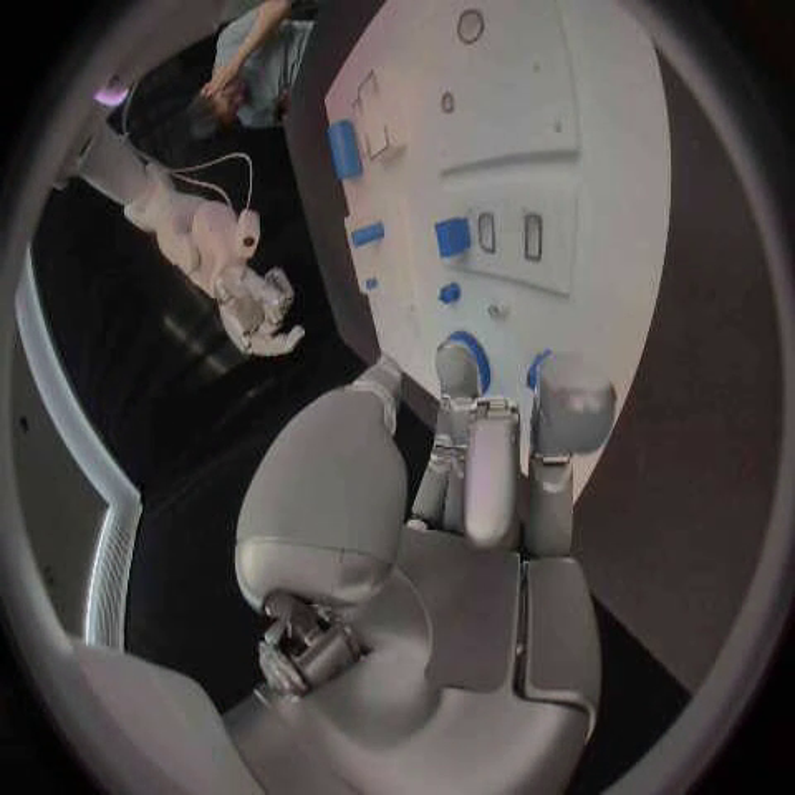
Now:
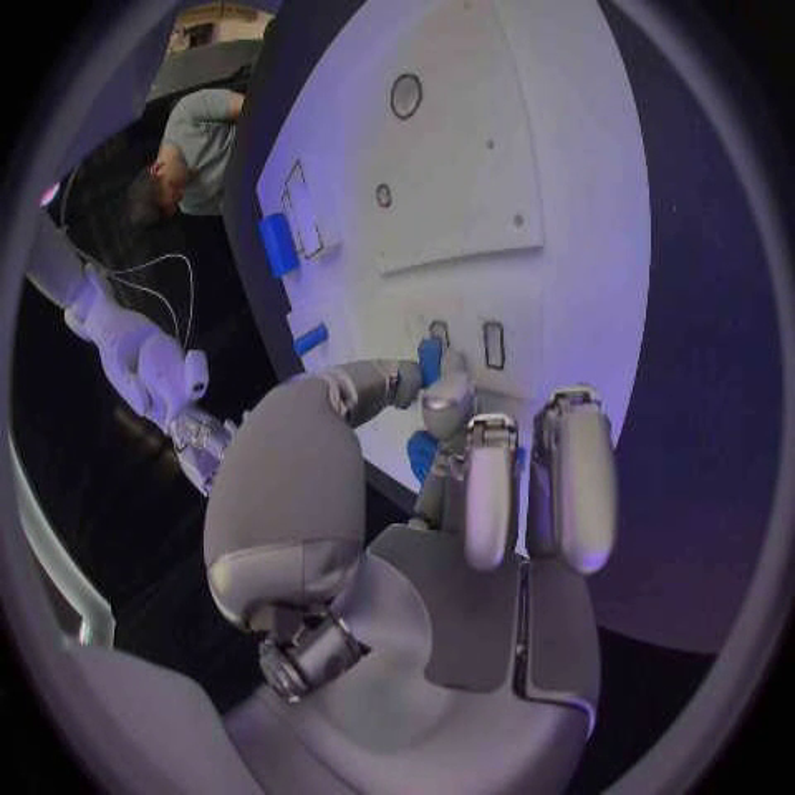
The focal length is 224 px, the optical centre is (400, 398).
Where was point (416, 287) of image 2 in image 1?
[470, 183]
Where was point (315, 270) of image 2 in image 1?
[377, 171]
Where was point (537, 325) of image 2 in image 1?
[572, 222]
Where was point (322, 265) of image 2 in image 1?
[384, 166]
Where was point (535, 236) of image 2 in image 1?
[572, 140]
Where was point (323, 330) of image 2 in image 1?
[380, 228]
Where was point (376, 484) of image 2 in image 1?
[403, 394]
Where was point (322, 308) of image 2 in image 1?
[381, 206]
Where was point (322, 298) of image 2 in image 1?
[382, 197]
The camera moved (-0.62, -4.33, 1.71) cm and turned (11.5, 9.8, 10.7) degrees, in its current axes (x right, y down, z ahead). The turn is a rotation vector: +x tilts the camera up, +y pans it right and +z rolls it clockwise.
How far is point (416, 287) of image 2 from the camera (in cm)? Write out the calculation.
In image 1: (470, 183)
Lens distortion: too large to triangulate
Estimated depth ≈ 14.2 cm
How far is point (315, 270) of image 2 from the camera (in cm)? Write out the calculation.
In image 1: (377, 171)
Lens distortion: too large to triangulate
Estimated depth ≈ 21.8 cm
